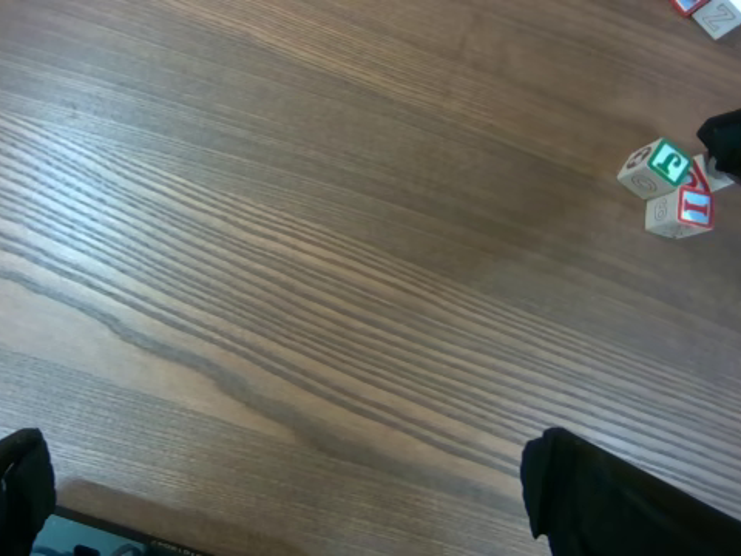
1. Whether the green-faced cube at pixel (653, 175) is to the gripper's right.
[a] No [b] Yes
b
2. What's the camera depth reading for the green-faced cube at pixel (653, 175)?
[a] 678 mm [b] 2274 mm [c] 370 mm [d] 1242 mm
c
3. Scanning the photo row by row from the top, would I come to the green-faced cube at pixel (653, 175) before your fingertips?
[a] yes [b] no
a
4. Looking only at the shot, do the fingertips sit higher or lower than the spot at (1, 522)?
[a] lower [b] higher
b
